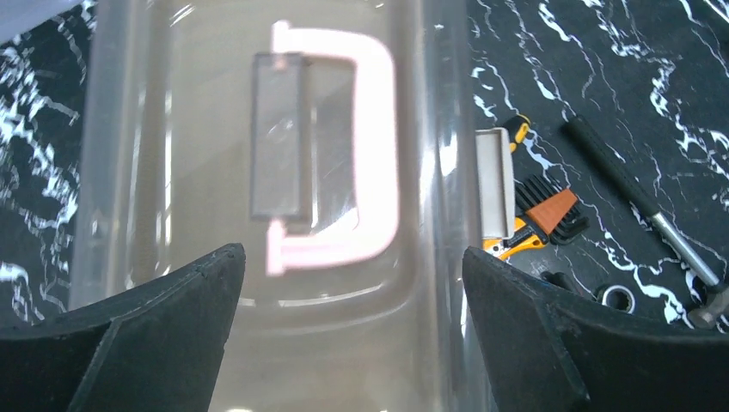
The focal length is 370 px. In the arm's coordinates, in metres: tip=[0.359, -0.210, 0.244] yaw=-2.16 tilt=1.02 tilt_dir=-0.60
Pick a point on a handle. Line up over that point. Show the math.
Handle: at (588, 141)
Spot straight below the gripper: (351, 254)
Offset right in the picture ≈ 0.248 m
Offset up in the picture ≈ 0.122 m
Picture right, in the arm's axes = (cos(yaw), sin(yaw)) = (cos(-2.16), sin(-2.16)) = (-0.556, -0.831)
Picture up, in the arm's axes = (-sin(yaw), cos(yaw)) = (0.831, -0.556)
Move = offset right × picture right + offset up × picture up = 0.248 × (-0.556, -0.831) + 0.122 × (0.831, -0.556) = (-0.037, -0.274) m
New position = tip + move = (0.359, -0.210) + (-0.037, -0.274) = (0.322, -0.484) m
Length of the move = √((-0.037)² + (-0.274)²) = 0.276 m
Already lined up (within 0.02 m)? 0.276 ≥ 0.02, so no
